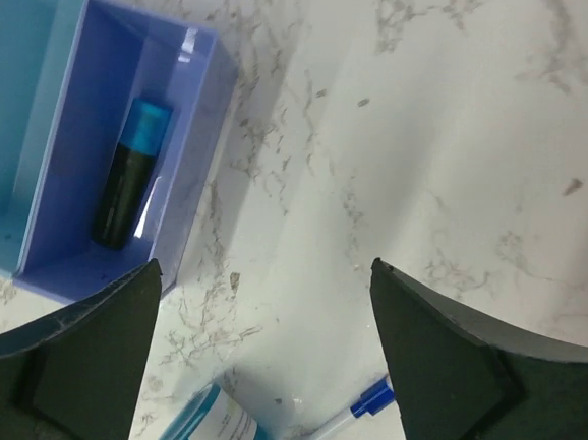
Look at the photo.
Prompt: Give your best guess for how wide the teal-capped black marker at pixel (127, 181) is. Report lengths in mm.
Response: 27 mm

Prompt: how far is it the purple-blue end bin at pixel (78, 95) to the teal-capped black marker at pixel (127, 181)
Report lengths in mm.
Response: 66 mm

